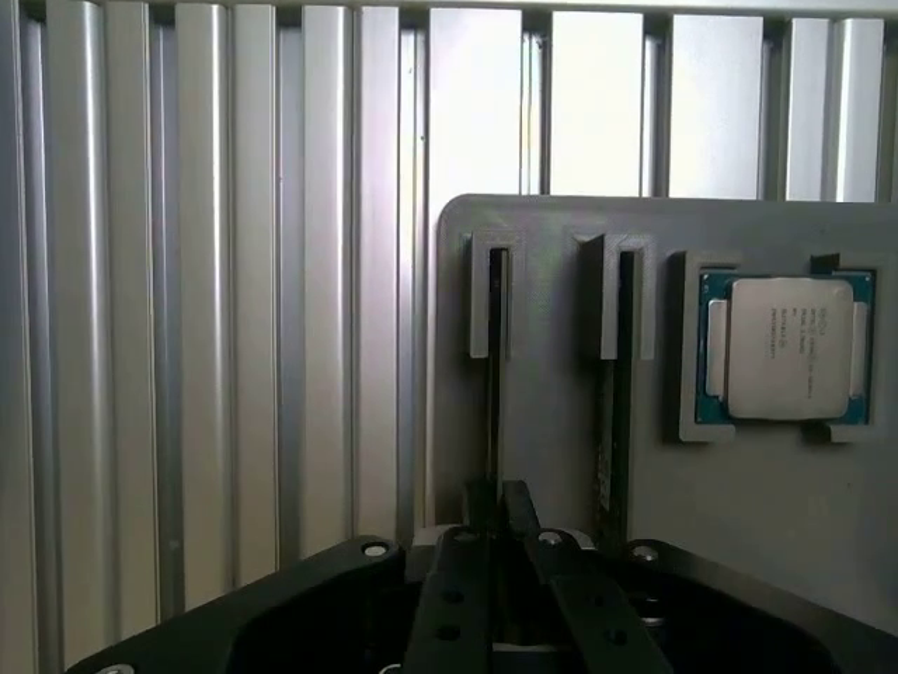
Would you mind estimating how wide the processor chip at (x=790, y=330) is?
3.7 centimeters
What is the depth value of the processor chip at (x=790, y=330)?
16.3 centimeters
